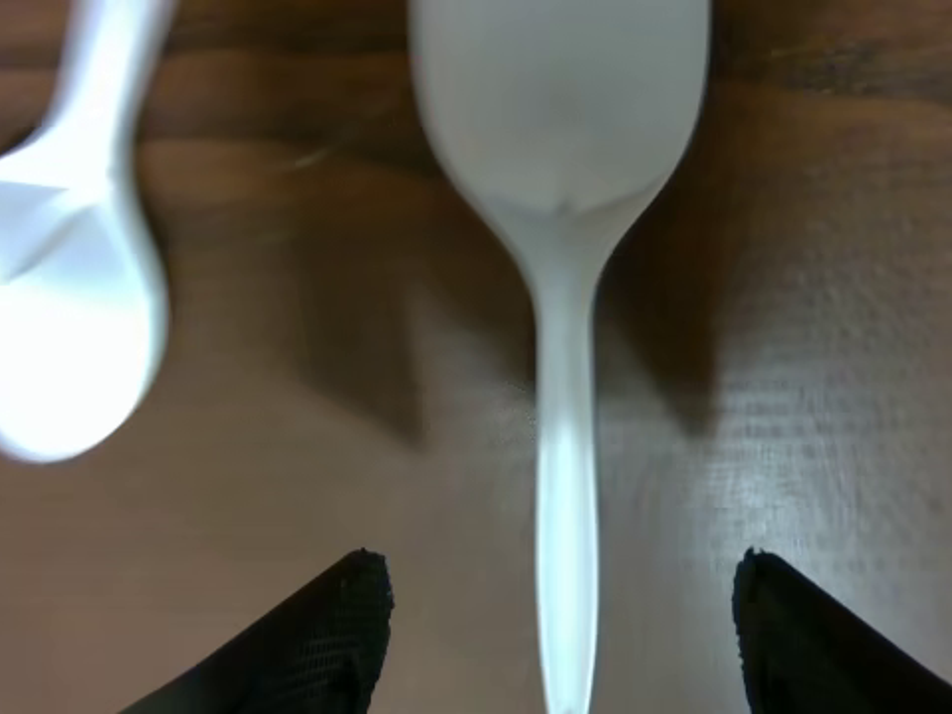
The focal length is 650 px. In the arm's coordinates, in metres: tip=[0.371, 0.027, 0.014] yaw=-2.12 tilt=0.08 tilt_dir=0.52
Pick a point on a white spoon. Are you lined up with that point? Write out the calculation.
White spoon: pixel (44, 286)
Spot straight below the gripper: (558, 493)
Offset right in the picture ≈ -0.082 m
Offset up in the picture ≈ 0.038 m
Picture right, in the arm's axes = (cos(yaw), sin(yaw)) = (cos(-2.12), sin(-2.12)) = (-0.522, -0.853)
Picture up, in the arm's axes = (-sin(yaw), cos(yaw)) = (0.853, -0.522)
Move = offset right * picture right + offset up * picture up = -0.082 * (-0.522, -0.853) + 0.038 * (0.853, -0.522) = (0.075, 0.050) m
New position = tip + move = (0.371, 0.027) + (0.075, 0.050) = (0.446, 0.077) m
Length of the move = sqrt(0.075^2 + 0.050^2) = 0.090 m
Lined up (within 0.02 m)? 0.090 >= 0.02, so no
